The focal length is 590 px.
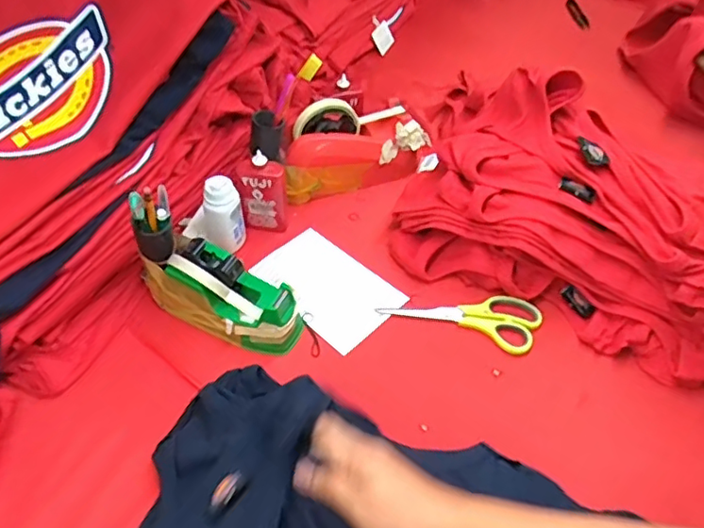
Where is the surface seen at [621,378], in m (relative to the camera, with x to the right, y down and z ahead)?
(0.293, 0.125, 0.643)

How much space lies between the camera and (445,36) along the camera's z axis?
1.145m

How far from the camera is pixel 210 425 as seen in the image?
0.564 m

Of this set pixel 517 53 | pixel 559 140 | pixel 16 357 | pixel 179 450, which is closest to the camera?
pixel 179 450

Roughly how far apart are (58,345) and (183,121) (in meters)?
0.291

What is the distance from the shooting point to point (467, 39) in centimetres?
116.4

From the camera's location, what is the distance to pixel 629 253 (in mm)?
644

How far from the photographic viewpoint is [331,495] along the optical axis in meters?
0.468

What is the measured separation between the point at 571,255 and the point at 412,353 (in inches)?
8.13

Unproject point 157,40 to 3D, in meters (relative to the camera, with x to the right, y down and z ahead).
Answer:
(-0.215, -0.247, 0.652)

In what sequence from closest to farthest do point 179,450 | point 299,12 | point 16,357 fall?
1. point 179,450
2. point 16,357
3. point 299,12

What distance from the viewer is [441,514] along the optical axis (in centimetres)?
43.6

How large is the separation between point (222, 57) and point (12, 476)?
19.57 inches

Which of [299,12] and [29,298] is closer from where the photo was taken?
[29,298]

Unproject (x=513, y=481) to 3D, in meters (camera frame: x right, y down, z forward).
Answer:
(0.144, 0.193, 0.526)

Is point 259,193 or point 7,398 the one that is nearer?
point 7,398

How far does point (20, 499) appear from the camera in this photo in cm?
54.4

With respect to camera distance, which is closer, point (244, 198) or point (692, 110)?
point (244, 198)

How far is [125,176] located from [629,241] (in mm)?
567

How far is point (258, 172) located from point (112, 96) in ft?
0.575

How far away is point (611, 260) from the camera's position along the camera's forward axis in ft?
2.143

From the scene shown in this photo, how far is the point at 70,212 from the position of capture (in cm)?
61.3

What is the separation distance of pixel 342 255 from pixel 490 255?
7.29 inches
